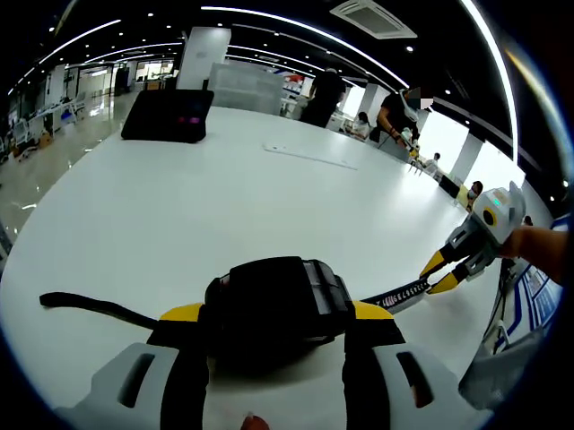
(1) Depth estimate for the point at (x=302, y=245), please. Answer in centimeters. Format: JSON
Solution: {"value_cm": 23.3}
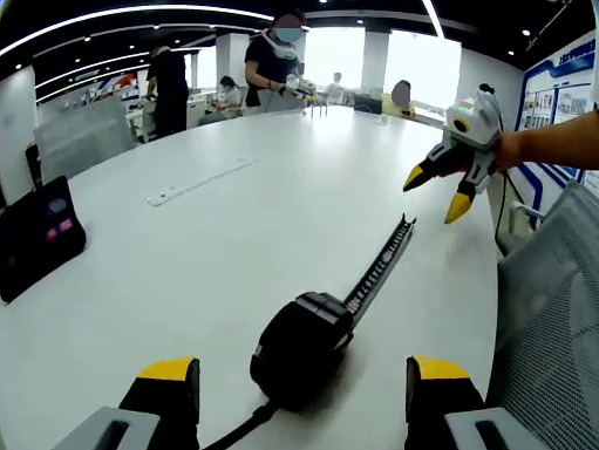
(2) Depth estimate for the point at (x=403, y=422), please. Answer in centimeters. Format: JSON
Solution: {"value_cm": 14.9}
